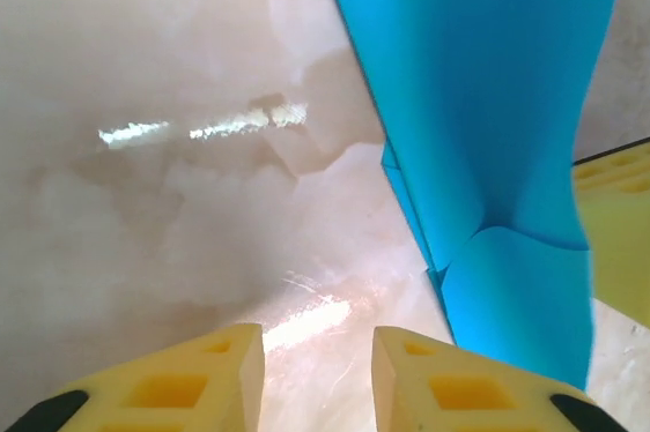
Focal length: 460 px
fingertip distance (the thin turquoise-blue paper sheet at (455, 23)) (inches): 3.4
